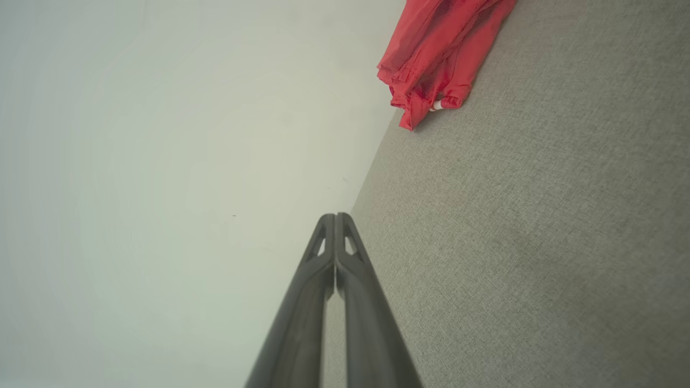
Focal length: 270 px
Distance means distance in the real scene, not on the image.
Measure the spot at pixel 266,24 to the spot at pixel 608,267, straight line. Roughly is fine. about 0.66 meters
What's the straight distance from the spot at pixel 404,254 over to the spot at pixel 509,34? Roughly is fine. about 0.25 meters
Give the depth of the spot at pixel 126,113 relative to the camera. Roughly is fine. about 0.55 meters
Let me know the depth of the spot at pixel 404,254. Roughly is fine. about 0.30 meters
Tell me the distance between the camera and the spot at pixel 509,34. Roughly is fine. about 0.25 meters
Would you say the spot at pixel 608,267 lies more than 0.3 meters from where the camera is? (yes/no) no
